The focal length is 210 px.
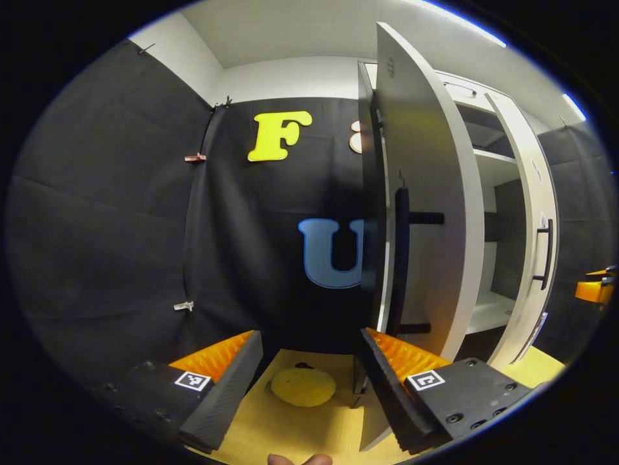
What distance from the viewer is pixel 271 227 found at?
828 millimetres

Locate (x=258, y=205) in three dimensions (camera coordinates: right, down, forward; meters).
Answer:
(-0.213, -0.130, 0.831)

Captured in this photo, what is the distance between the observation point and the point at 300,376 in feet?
1.600

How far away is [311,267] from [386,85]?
73.8cm

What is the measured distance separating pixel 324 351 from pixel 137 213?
970 mm

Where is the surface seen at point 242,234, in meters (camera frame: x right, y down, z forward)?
(-0.278, 0.007, 0.818)

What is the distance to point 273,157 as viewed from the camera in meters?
0.848

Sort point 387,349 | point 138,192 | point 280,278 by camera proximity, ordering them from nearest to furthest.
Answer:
point 387,349
point 138,192
point 280,278

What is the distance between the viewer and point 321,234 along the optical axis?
829mm

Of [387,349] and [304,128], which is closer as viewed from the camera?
[387,349]

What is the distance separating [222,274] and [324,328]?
0.509m

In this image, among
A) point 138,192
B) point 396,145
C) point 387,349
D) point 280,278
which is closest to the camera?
point 387,349

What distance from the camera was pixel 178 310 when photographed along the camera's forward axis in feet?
2.148

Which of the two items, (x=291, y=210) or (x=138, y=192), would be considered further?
(x=291, y=210)

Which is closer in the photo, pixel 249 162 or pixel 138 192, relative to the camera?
pixel 138 192

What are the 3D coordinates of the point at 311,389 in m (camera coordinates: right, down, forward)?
(0.004, 0.507, 0.428)

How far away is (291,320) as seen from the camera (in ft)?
2.634

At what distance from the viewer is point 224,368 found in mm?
80

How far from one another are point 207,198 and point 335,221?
1.840 feet

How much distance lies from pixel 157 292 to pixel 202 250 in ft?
0.950

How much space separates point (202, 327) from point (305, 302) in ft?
1.629

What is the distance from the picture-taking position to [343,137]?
0.863m

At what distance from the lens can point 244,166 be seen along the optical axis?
0.839 metres
